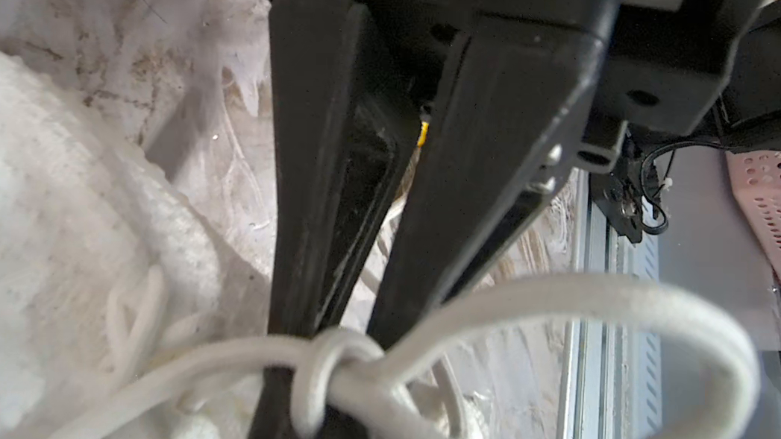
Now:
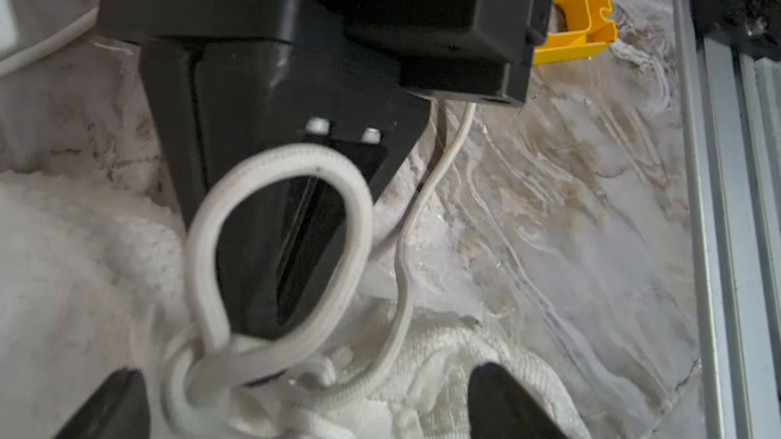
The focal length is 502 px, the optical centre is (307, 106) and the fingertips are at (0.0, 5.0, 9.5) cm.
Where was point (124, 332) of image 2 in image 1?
[91, 299]
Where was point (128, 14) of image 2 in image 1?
out of view
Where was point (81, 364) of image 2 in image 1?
[18, 325]
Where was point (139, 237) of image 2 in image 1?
[138, 185]
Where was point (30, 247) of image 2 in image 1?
[0, 143]
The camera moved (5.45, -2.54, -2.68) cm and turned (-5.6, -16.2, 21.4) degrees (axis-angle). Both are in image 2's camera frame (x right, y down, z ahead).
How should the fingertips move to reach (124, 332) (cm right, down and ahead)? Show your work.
Match in image 1: (91, 299)
Lens distortion: small
Corrected for the turn = (91, 299) rotated by (5.6, 16.2, -21.4) degrees = (313, 270)
Shift in x = 313 - 124 = 189 px
Pixels from centre = 313 - 307 = 6 px
Depth = (focal length * move right - pixels from centre * move ahead) / shift = (502 * 5.45 - 6 * (-2.68)) / 189 = (2735.9 - (-16.08)) / 189 = 2751.98 / 189 = 14.6 cm
Right of the camera ~ -5.3 cm
Down from the camera ~ 6.1 cm
Offset = (right, down, depth) - fingertips = (-5.3, 6.1, 14.6) - (0.0, 5.0, 9.5) = (-5.3, 1.1, 5.1) cm
Between the fingers? no
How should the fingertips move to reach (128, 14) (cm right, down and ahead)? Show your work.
Match in image 1: out of view, so can't triangulate
Depth ~ 12.2 cm
Right of the camera = (x - centre x) * depth / focal length = (128 - 307) * 12.2 / 502 = -4.4 cm
Down from the camera = (y - centre y) * depth / focal length = (14 - 106) * 12.2 / 502 = -2.2 cm
Offset = (right, down, depth) - fingertips = (-4.4, -2.2, 12.2) - (0.0, 5.0, 9.5) = (-4.4, -7.2, 2.7) cm
Between the fingers? no
